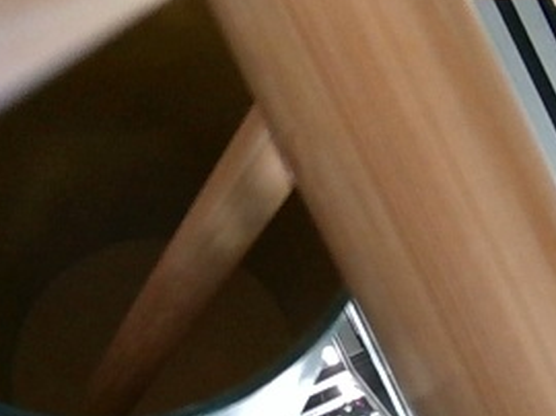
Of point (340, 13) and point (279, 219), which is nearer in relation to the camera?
point (340, 13)

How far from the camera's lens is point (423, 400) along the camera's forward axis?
8.3 cm

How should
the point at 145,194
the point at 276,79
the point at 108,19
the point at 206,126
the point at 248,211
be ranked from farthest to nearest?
1. the point at 145,194
2. the point at 206,126
3. the point at 248,211
4. the point at 276,79
5. the point at 108,19

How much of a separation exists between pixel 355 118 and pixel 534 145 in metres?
0.018

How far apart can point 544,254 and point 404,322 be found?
0.048 feet

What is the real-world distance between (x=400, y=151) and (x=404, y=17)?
13 mm

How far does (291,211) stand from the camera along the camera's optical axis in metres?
0.152

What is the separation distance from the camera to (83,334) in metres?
0.181

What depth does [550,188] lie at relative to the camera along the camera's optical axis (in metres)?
0.081

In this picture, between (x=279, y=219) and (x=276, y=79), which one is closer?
(x=276, y=79)

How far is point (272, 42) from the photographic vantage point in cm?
8.2

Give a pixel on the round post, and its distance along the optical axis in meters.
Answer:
[445, 161], 0.078 meters

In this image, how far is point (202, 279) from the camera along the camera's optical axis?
115 mm

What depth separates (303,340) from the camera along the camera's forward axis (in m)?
0.101

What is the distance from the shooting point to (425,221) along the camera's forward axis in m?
0.078

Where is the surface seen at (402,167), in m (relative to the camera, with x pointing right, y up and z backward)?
(0.012, 0.004, -0.079)

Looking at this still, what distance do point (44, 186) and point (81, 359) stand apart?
0.043 meters

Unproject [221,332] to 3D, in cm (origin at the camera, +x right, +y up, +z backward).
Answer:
(-1.4, -3.0, -18.9)
